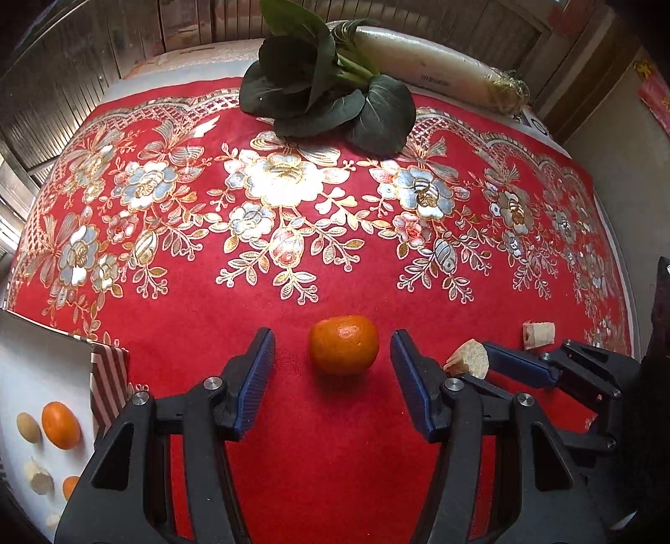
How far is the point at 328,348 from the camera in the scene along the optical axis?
111 millimetres

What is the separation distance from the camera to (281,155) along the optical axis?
6.90 inches

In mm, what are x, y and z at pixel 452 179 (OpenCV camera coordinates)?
(105, -82, 196)

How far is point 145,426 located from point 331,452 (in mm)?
100

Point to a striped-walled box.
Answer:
[106, 383]

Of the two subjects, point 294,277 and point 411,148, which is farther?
point 411,148

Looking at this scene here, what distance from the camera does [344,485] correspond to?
0.109m

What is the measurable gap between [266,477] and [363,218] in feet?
0.556

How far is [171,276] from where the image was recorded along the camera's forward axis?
0.439ft

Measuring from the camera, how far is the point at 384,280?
15.5 cm

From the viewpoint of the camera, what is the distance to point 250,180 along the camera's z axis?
16.3 cm

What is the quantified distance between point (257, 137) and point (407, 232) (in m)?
0.137

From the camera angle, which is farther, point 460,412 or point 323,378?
point 323,378

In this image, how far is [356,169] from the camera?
181 millimetres

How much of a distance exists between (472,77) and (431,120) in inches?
4.30

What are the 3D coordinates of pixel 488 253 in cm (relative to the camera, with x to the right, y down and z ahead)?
(12.4, -1.6, 17.7)

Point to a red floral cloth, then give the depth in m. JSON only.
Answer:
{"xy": [335, 439], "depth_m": 0.119}

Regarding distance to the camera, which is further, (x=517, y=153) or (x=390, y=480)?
(x=517, y=153)

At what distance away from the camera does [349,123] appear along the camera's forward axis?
0.184 meters
